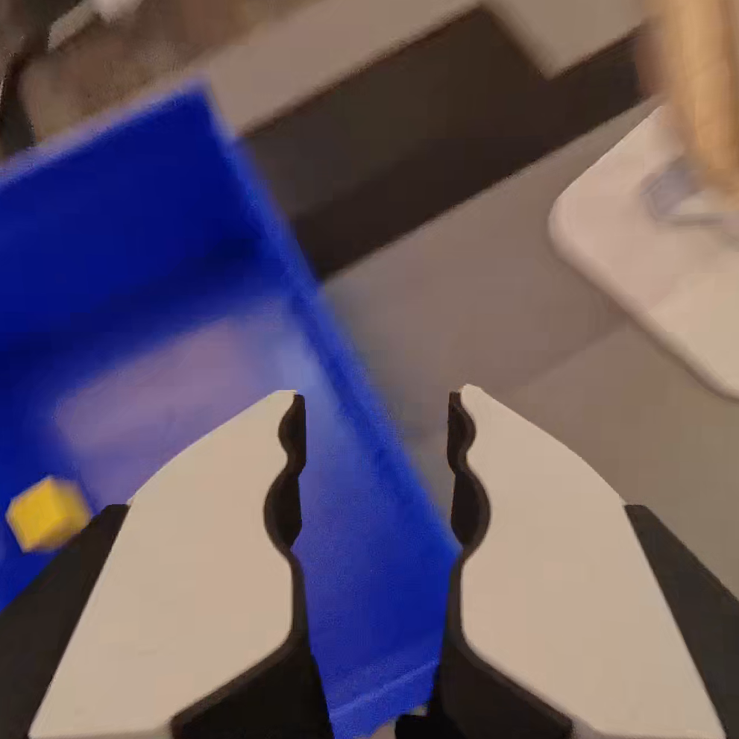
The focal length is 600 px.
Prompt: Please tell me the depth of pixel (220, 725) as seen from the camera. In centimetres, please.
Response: Pixel (220, 725) sits about 6.1 centimetres away.

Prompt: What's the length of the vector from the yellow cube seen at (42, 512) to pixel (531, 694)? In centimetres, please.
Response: About 31.6 centimetres, straight-line.

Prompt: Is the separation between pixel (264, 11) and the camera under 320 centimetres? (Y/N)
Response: Y

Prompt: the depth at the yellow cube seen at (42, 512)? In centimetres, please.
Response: Roughly 31.0 centimetres from the viewpoint.

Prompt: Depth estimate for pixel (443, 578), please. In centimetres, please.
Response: Somewhere near 30.2 centimetres.

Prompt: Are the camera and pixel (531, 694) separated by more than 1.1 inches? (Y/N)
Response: Y

